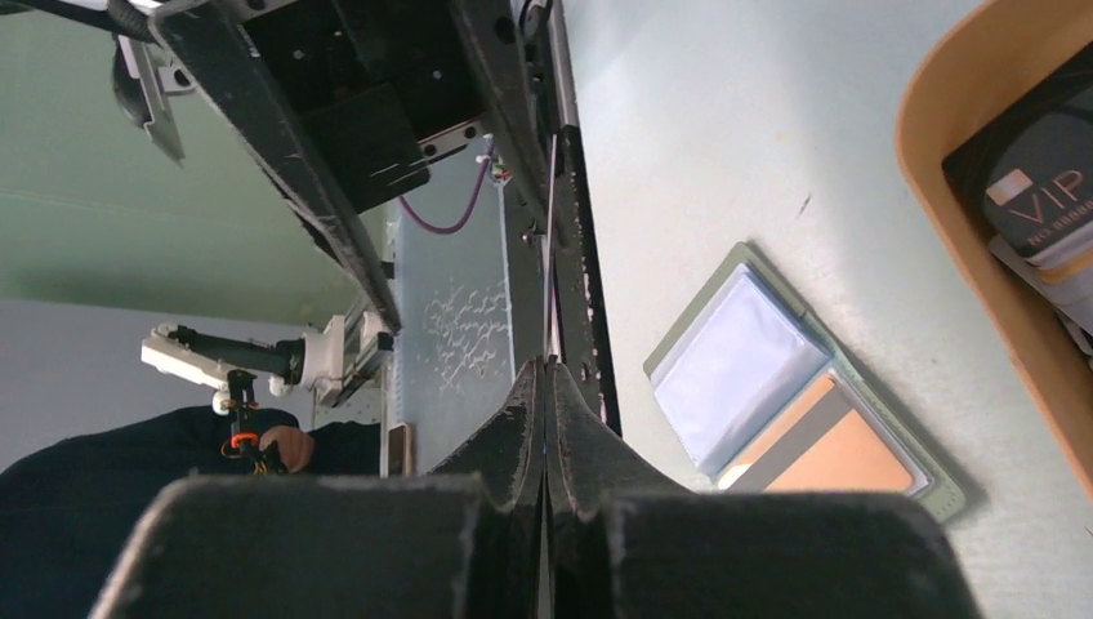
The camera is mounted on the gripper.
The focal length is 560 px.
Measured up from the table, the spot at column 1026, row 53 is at 0.021 m.
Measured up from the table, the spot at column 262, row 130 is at 0.238 m.
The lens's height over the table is 0.246 m.
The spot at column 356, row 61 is 0.209 m above the table.
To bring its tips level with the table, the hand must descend 0.167 m.
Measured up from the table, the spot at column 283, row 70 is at 0.233 m.
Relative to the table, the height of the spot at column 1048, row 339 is 0.022 m.
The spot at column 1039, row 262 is 0.026 m above the table.
